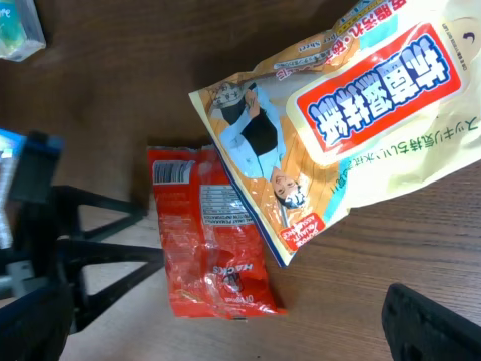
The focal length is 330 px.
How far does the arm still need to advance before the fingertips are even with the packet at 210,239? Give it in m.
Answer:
0.14 m along the approach axis.
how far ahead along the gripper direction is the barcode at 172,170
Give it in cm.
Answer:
17 cm or so.
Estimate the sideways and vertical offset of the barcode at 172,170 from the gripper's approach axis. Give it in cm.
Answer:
It's 5 cm left and 3 cm down.
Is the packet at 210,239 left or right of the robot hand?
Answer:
Left, I think.
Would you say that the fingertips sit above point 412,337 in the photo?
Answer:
Yes.
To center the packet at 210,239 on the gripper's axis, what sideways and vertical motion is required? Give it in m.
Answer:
Move 0.01 m left and 0.08 m down.
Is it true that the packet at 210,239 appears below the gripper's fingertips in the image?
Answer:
No.
